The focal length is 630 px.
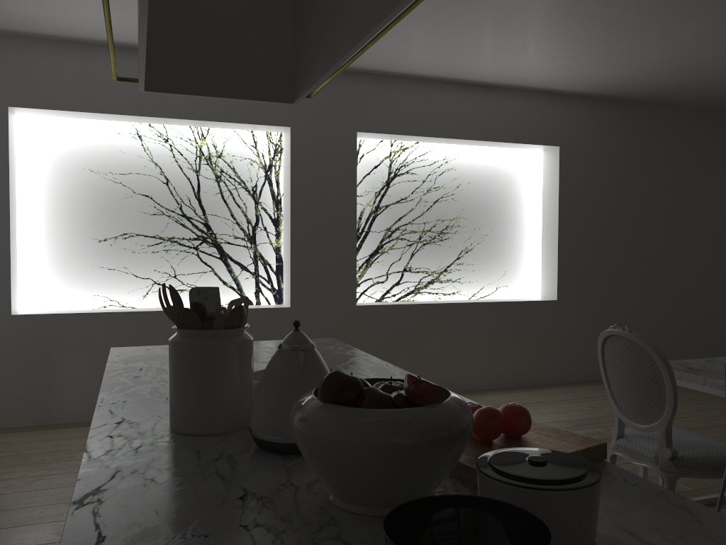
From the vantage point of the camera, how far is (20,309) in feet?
13.8

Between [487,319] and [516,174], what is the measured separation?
4.51 feet

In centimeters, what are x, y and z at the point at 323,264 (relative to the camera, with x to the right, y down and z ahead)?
(-28, -6, 450)

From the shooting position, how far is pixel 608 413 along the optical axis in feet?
13.9

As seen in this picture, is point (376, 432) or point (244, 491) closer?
point (376, 432)

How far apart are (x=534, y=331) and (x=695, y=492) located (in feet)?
7.63

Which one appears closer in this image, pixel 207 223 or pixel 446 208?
pixel 207 223

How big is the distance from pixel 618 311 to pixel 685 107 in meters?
1.92

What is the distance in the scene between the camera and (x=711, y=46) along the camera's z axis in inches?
155

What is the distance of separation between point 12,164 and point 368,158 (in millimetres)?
2496

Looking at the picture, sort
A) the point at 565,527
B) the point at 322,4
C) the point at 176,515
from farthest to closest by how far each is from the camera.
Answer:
the point at 322,4
the point at 176,515
the point at 565,527

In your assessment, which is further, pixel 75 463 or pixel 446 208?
pixel 446 208

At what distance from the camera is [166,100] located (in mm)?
4099

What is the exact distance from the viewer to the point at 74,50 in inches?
154

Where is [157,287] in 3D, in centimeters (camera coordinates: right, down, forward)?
(-147, 10, 451)

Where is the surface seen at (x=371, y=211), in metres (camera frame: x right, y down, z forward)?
(0.07, -0.49, 5.05)

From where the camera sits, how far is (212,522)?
851 mm

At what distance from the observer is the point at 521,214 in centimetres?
552

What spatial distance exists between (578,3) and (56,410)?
3.85 metres

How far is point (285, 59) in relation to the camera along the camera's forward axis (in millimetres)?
1675

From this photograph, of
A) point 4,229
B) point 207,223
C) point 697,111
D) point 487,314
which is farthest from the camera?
point 697,111

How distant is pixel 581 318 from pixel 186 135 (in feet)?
11.4

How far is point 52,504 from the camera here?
2691mm
